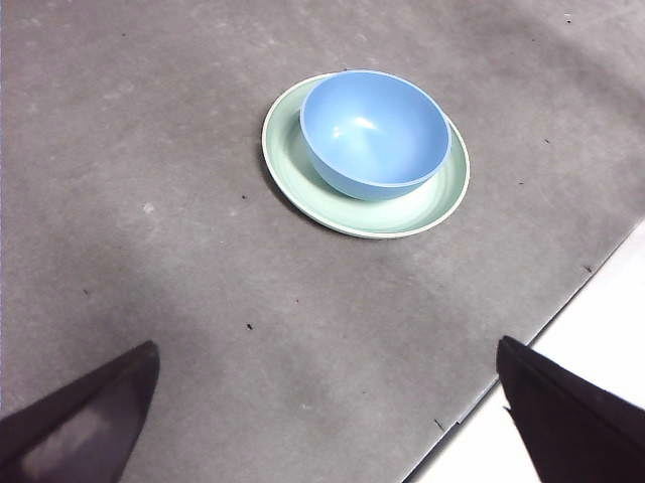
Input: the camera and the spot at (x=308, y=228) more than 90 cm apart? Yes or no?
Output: no
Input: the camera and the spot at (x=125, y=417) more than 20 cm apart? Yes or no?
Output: no
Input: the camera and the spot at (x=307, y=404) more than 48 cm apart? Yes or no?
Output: no
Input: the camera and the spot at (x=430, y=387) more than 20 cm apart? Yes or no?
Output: yes
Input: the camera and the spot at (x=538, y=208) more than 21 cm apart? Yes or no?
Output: yes
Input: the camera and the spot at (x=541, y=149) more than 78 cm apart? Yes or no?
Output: no
